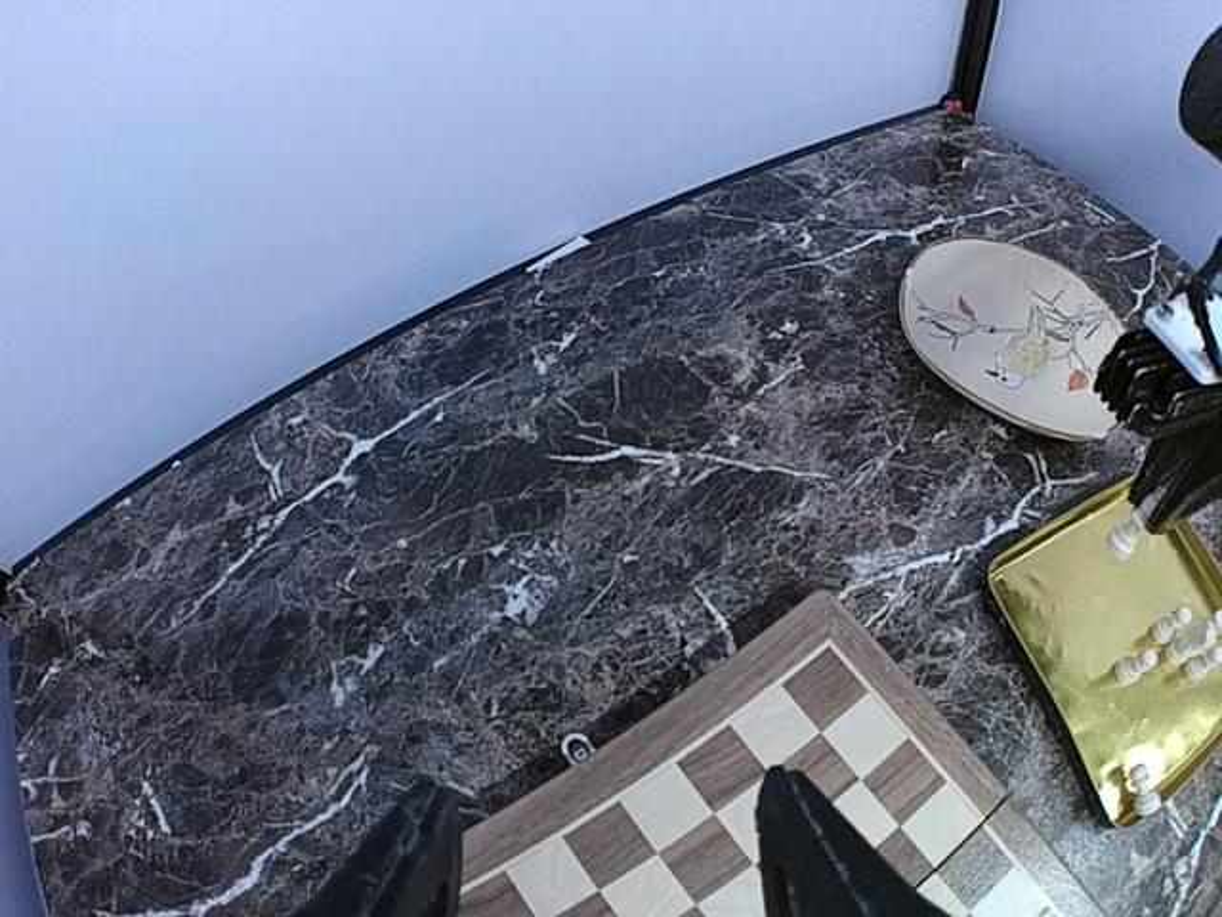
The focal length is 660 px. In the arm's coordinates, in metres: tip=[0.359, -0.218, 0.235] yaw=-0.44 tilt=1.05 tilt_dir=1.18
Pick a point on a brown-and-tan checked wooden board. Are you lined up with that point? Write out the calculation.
Brown-and-tan checked wooden board: pixel (642, 831)
Where the gripper would land if it went straight down: (646, 848)
Gap right in the picture ≈ -0.003 m
Gap up in the picture ≈ 0.008 m
Picture right, in the arm's axes = (cos(yaw), sin(yaw)) = (cos(-0.44), sin(-0.44)) = (0.905, -0.426)
Picture up, in the arm's axes = (-sin(yaw), cos(yaw)) = (0.426, 0.905)
Move = gap right × picture right + gap up × picture up = -0.003 × (0.905, -0.426) + 0.008 × (0.426, 0.905) = (0.001, 0.009) m
Goal = tip + move = (0.359, -0.218) + (0.001, 0.009) = (0.360, -0.209) m
Length of the move = √(0.001² + 0.009²) = 0.009 m
Lined up (within 0.02 m)? 0.009 < 0.02, so yes
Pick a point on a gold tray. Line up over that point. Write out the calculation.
Gold tray: pixel (1079, 606)
Where the gripper would land if it went straight down: (646, 848)
Gap right in the picture ≈ 0.257 m
Gap up in the picture ≈ 0.097 m
Picture right, in the arm's axes = (cos(yaw), sin(yaw)) = (cos(-0.44), sin(-0.44)) = (0.905, -0.426)
Picture up, in the arm's axes = (-sin(yaw), cos(yaw)) = (0.426, 0.905)
Move = gap right × picture right + gap up × picture up = 0.257 × (0.905, -0.426) + 0.097 × (0.426, 0.905) = (0.274, -0.022) m
Goal = tip + move = (0.359, -0.218) + (0.274, -0.022) = (0.633, -0.240) m
Length of the move = √(0.274² + (-0.022)²) = 0.275 m
Lined up to begin with (within 0.02 m)? 0.275 ≥ 0.02, so no
